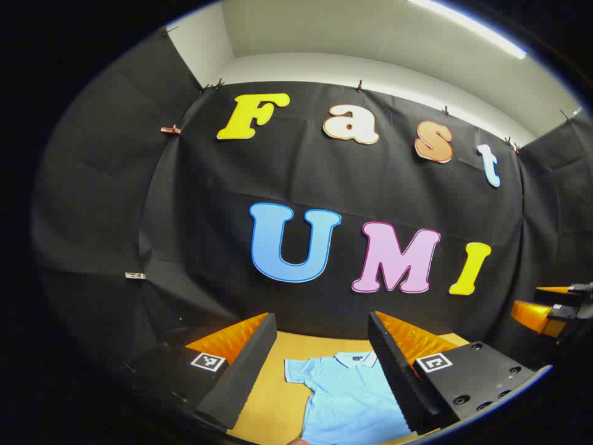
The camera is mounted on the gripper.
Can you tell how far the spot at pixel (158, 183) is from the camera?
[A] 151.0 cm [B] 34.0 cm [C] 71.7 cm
[C] 71.7 cm
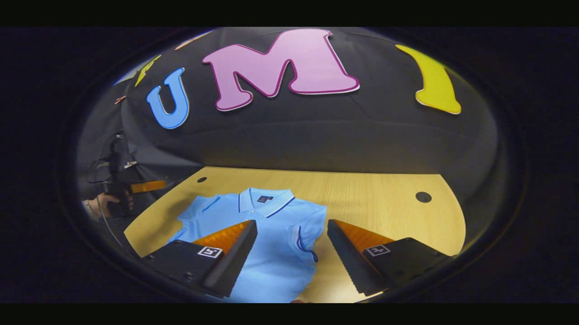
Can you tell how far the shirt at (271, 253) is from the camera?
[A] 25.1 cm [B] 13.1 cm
[A] 25.1 cm
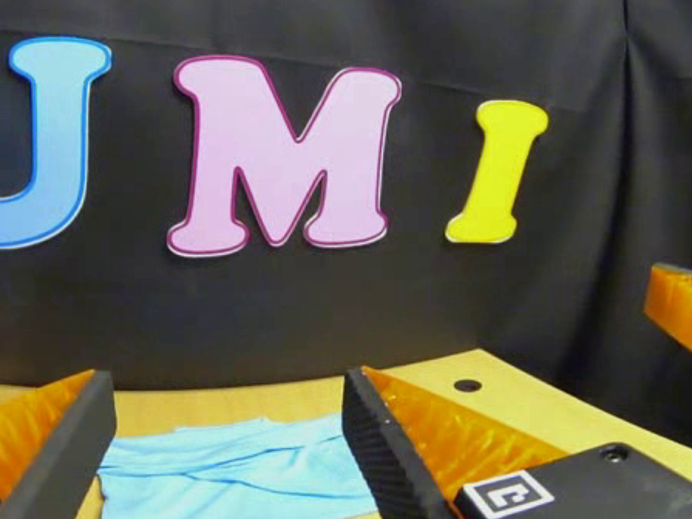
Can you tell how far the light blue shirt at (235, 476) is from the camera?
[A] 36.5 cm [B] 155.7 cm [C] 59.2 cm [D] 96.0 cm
[C] 59.2 cm
